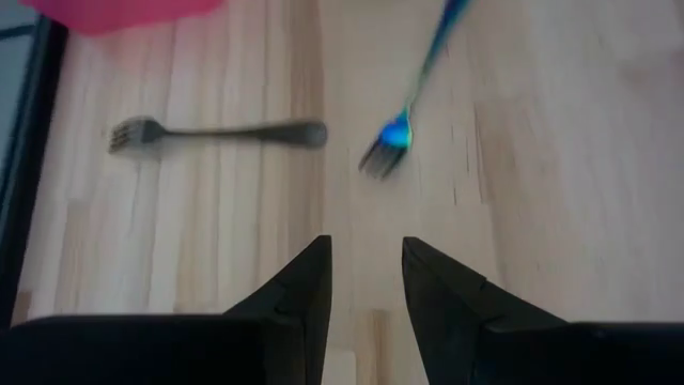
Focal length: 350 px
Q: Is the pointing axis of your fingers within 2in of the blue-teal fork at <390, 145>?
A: yes
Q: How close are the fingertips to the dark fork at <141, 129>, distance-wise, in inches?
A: 10.5
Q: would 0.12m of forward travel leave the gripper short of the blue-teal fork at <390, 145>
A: yes
